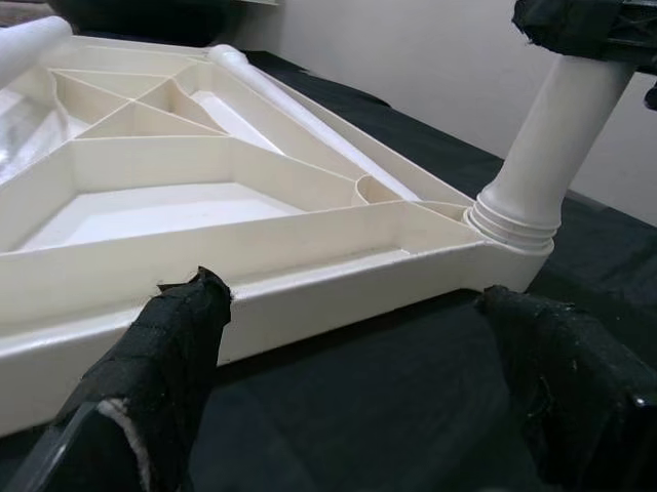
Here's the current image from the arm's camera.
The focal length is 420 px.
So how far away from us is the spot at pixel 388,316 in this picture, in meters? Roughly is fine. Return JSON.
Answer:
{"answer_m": 0.25}
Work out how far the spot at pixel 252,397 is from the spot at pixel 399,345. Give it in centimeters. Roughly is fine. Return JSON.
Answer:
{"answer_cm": 9}
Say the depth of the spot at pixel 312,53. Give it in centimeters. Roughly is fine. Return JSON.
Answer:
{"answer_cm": 83}
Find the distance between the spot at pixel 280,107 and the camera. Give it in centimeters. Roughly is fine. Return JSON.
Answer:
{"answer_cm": 39}
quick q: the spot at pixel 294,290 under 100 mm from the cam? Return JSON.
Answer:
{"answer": false}
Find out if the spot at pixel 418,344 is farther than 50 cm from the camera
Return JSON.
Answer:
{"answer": false}
